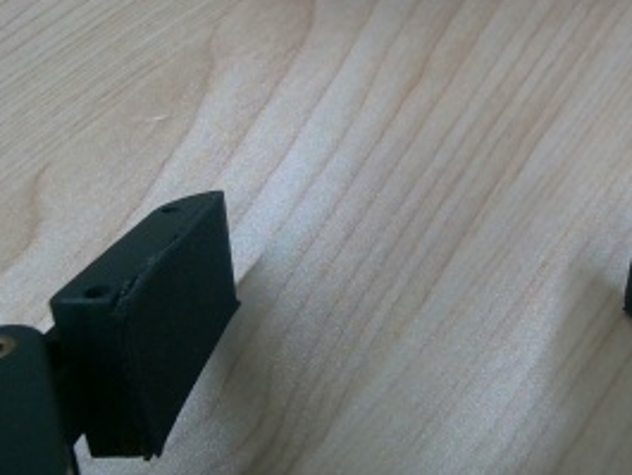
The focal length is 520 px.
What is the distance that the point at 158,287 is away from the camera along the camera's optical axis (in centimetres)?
7.2

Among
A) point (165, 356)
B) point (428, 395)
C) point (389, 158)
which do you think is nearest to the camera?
point (165, 356)

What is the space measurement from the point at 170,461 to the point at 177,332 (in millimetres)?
34

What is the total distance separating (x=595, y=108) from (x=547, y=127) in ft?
0.04

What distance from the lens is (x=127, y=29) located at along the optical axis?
0.14 meters

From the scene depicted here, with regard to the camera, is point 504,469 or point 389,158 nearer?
point 504,469

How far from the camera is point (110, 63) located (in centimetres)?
13.7

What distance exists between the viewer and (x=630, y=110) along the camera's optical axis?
4.47 inches

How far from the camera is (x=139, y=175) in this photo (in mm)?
123

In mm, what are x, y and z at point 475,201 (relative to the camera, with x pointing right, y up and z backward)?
(35, 8, -109)

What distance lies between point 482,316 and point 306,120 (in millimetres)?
61

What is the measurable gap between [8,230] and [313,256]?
0.217ft

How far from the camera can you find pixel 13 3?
15.0 cm

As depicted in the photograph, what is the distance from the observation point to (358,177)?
115 millimetres

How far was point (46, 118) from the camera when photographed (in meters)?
0.13

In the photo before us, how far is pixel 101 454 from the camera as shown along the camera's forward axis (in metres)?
0.07

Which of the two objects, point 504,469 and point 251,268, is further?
point 251,268

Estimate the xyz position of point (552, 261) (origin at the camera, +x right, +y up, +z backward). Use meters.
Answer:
(0.049, -0.005, -0.102)

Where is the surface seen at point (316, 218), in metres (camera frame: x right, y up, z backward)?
(0.000, 0.004, -0.113)

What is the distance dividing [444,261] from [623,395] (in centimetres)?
4.2

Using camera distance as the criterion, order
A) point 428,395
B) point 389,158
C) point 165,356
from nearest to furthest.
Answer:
point 165,356 < point 428,395 < point 389,158

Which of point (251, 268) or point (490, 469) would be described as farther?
point (251, 268)

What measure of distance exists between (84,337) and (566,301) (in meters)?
0.08
